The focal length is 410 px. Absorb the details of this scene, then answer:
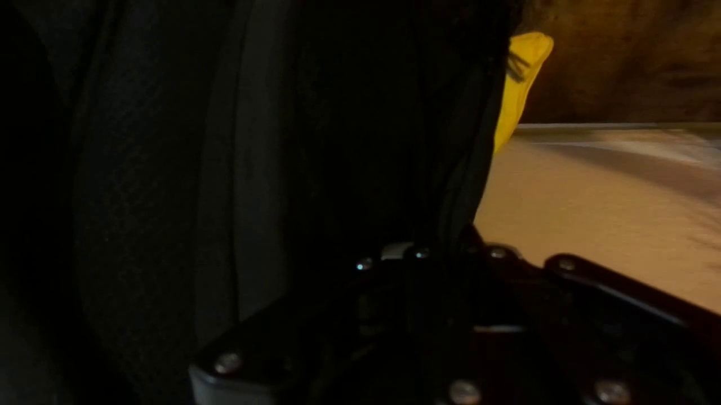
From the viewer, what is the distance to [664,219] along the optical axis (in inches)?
15.66

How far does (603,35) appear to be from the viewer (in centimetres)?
42.8

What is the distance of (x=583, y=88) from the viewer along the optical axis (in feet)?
1.53

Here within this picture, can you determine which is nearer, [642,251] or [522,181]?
[642,251]

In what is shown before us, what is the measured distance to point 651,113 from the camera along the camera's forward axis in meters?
0.50

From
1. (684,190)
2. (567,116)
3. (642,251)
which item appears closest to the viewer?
(642,251)

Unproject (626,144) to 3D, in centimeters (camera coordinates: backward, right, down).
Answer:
(-48.9, 31.1, -6.9)

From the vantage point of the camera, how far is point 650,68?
457mm

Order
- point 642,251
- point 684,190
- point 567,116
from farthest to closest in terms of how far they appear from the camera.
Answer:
point 567,116
point 684,190
point 642,251

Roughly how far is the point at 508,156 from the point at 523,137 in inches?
1.75

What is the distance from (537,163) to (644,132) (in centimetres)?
16.2

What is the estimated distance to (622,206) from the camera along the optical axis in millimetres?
410

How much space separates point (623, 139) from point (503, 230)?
0.771 feet

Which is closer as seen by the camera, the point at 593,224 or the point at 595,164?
the point at 593,224

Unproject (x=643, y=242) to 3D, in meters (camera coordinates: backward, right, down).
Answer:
(-0.375, 0.255, 0.035)

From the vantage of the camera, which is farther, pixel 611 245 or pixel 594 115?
pixel 594 115

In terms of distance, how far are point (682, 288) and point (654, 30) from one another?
0.27 meters

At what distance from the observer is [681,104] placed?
1.614ft

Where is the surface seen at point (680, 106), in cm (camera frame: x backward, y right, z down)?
(-49.3, 37.8, -11.6)

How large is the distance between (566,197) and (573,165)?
59 mm

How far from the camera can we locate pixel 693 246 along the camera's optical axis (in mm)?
372

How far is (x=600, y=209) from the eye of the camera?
407 mm
